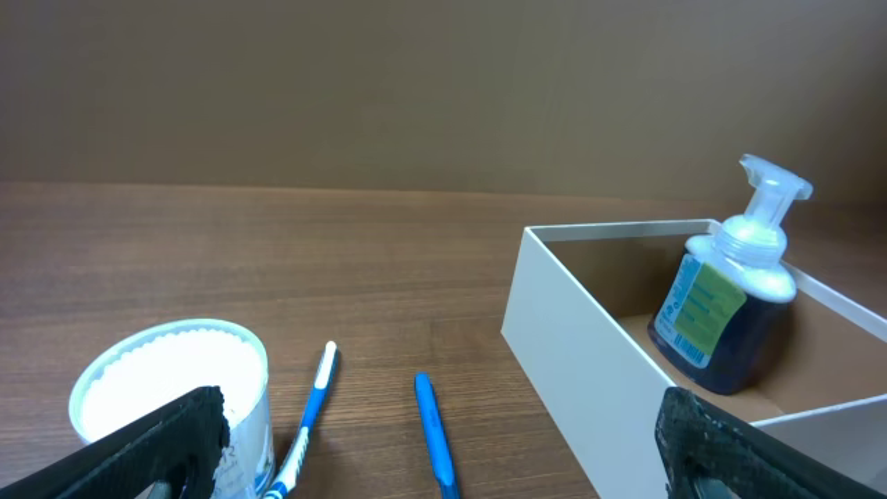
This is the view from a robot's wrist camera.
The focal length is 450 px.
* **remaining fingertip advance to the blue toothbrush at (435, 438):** 0.12 m.
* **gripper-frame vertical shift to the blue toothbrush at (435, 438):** 0.15 m down.
